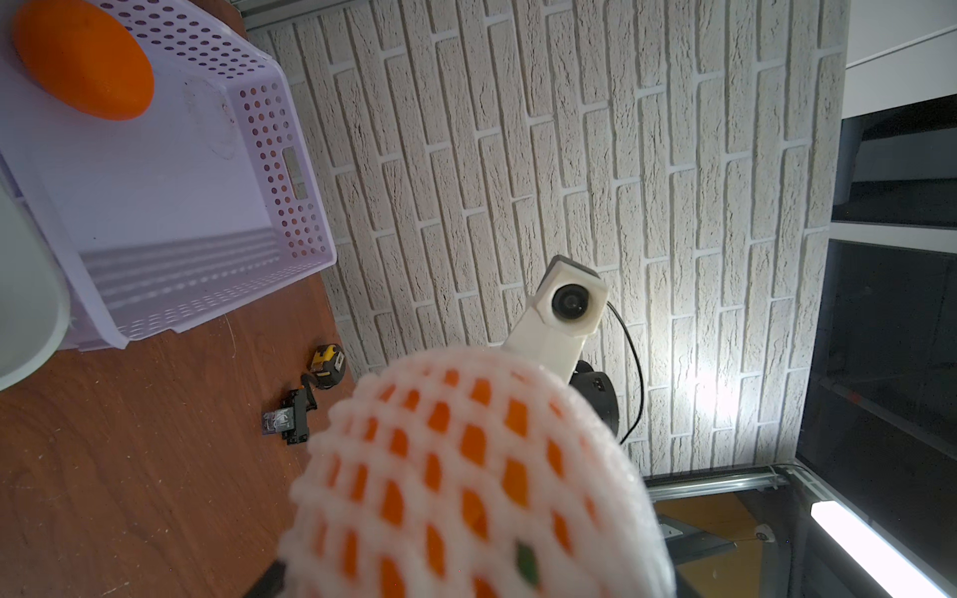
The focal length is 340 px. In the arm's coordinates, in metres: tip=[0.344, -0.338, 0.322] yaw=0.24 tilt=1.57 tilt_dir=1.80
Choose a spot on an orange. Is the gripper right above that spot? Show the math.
Orange: pixel (84, 59)
Where the gripper would land: left of the image
Gap right in the image ≈ -0.188 m (measured parallel to the ground, though from here the point appears right of the landing spot)
Gap up in the image ≈ 0.229 m
Image right, in the arm's axes = (cos(yaw), sin(yaw)) = (cos(0.24), sin(0.24)) = (0.971, 0.238)
Image up, in the arm's axes = (-sin(yaw), cos(yaw)) = (-0.238, 0.971)
Move = gap right * image right + gap up * image up = -0.188 * (0.971, 0.238) + 0.229 * (-0.238, 0.971) = (-0.237, 0.178) m
New position = tip + move = (0.344, -0.338) + (-0.237, 0.178) = (0.107, -0.160) m
Distance to move = sqrt((-0.237)^2 + 0.178^2) = 0.296 m
Lined up (within 0.02 m)? 0.296 >= 0.02, so no
